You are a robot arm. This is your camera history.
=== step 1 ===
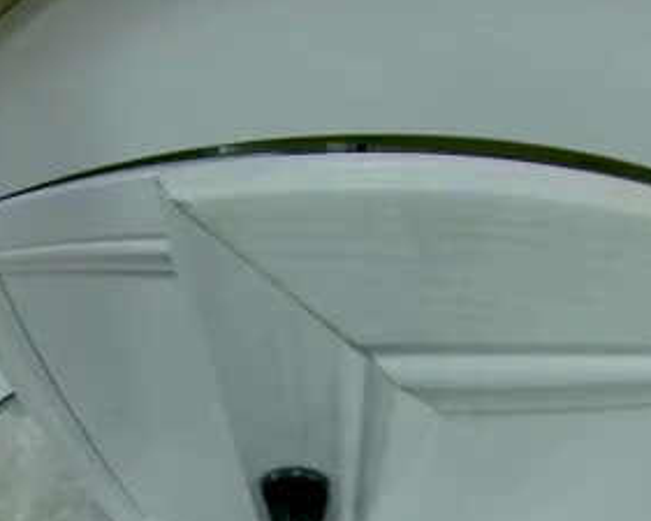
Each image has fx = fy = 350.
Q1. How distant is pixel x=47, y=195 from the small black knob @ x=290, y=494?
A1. 19 cm.

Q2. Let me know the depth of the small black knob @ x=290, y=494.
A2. 9 cm.

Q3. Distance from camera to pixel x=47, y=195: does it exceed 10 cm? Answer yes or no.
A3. Yes.

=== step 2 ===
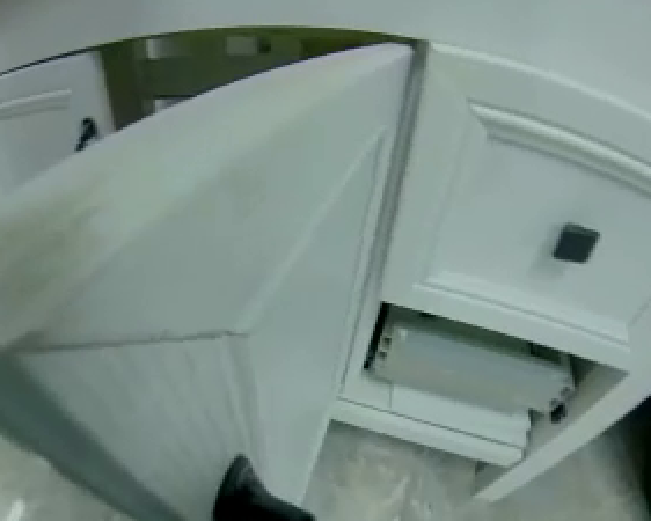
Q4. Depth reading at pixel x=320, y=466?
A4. 58 cm.

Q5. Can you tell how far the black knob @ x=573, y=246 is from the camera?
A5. 24 cm.

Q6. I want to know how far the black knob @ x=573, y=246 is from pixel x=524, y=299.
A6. 7 cm.

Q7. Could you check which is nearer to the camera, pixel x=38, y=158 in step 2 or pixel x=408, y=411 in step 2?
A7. Pixel x=38, y=158 in step 2.

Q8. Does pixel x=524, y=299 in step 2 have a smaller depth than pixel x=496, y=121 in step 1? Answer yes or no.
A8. No.

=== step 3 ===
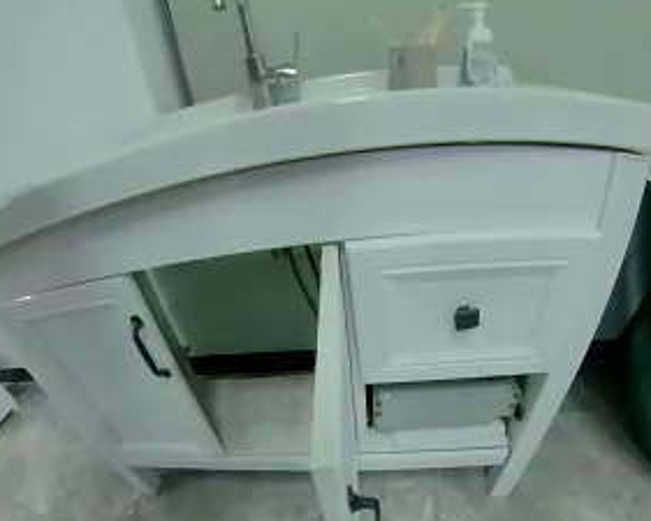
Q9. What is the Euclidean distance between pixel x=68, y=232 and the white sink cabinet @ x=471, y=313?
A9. 52 cm.

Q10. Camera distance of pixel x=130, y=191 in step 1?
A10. 14 cm.

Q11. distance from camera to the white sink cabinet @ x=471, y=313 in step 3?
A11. 41 cm.

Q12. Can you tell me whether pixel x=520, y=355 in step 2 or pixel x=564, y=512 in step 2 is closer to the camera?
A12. Pixel x=520, y=355 in step 2.

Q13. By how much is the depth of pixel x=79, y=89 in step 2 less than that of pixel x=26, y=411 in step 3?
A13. 80 cm.

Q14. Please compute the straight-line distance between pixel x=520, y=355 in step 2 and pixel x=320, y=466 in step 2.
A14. 42 cm.

